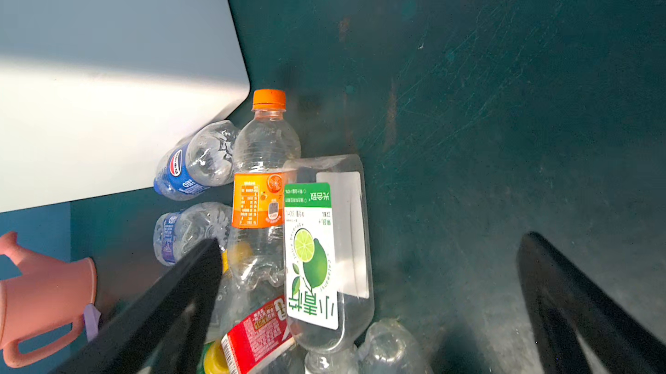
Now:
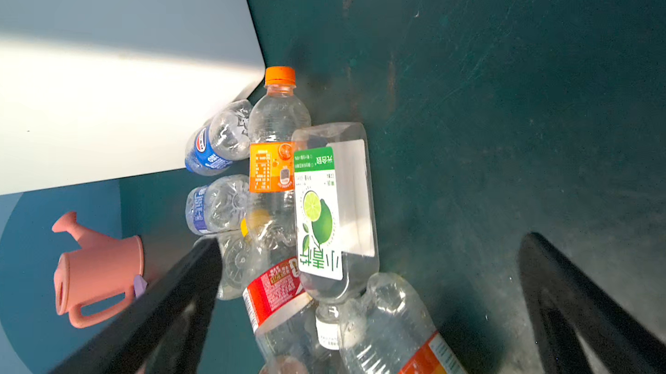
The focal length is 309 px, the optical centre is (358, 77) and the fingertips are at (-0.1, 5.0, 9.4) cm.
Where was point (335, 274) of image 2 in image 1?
[330, 323]
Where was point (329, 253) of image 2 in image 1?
[323, 299]
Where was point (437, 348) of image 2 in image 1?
out of view
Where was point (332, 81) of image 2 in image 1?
[326, 106]
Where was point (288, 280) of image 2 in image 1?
[274, 325]
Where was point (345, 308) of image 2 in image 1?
[340, 361]
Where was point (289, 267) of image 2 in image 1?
[274, 309]
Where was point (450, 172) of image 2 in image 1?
[454, 214]
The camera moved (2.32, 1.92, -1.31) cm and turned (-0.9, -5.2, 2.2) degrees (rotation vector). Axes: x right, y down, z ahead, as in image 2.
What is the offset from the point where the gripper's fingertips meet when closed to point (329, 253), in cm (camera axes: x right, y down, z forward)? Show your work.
Same point in image 1: (323, 299)
Lens distortion: small
Corrected for the turn = (323, 299) rotated by (0.9, 5.2, -2.2) degrees = (360, 291)
Parallax in y = 291 - 253 = 38 px
Pixels from centre = 291 - 77 = 214 px
Depth = (focal length · move down - pixels from centre · move ahead) / parallax = (309 · 1.92 - 214 · (-1.31)) / 38 = (593.28 - (-280.34)) / 38 = 873.62 / 38 = 23.0 cm
Right of the camera ≈ -2.2 cm
Down from the camera ≈ 12.3 cm
Offset = (right, down, depth) - fingertips = (-2.2, 12.3, 23.0) - (-0.1, 5.0, 9.4) = (-2.1, 7.3, 13.6) cm
Between the fingers? no
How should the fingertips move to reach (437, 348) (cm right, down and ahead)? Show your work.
Same point in image 1: out of view, so can't triangulate
Estimated depth ≈ 18.8 cm
Right of the camera ≈ 4.8 cm
Down from the camera ≈ 15.5 cm
Offset = (right, down, depth) - fingertips = (4.8, 15.5, 18.8) - (-0.1, 5.0, 9.4) = (4.9, 10.5, 9.4) cm
Between the fingers? no
